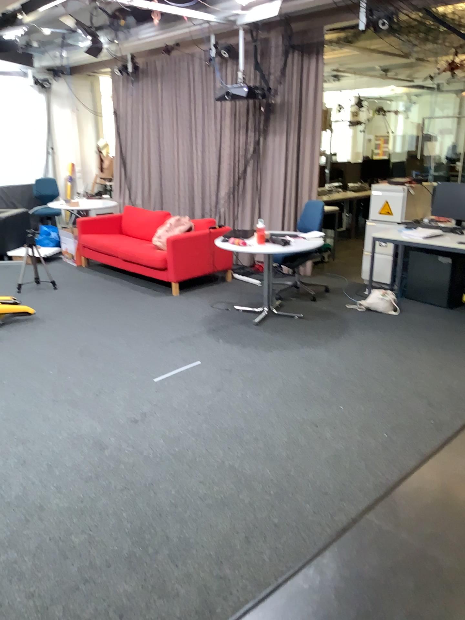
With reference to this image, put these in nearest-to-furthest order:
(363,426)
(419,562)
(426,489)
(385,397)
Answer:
(419,562)
(426,489)
(363,426)
(385,397)

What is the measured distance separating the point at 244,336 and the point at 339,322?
96cm

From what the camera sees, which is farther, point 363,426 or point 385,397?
point 385,397

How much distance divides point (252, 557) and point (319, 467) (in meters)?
0.70

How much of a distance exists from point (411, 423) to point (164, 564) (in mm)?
1686

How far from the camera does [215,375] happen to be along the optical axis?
367cm

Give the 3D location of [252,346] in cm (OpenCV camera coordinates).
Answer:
(17, 35, 419)

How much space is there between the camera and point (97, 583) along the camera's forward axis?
76.0 inches

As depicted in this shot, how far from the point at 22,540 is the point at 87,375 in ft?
5.31

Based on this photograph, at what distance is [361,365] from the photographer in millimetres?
3830

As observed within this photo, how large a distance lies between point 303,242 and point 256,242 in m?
0.42

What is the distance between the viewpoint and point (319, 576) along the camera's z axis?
1.96 m

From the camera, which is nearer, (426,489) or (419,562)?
(419,562)

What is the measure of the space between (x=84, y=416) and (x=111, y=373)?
2.06 feet

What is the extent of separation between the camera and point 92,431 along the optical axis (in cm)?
296

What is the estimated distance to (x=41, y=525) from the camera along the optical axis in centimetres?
223

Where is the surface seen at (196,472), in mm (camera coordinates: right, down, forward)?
(-178, 851, 2590)

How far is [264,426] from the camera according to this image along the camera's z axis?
3008 mm

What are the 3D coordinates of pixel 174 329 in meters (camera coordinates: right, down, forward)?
(-0.51, 0.23, 4.56)

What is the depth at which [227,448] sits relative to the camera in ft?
9.16

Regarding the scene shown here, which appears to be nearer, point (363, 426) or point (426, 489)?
point (426, 489)

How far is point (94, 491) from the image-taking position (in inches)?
96.3

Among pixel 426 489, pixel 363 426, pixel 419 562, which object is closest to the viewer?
pixel 419 562
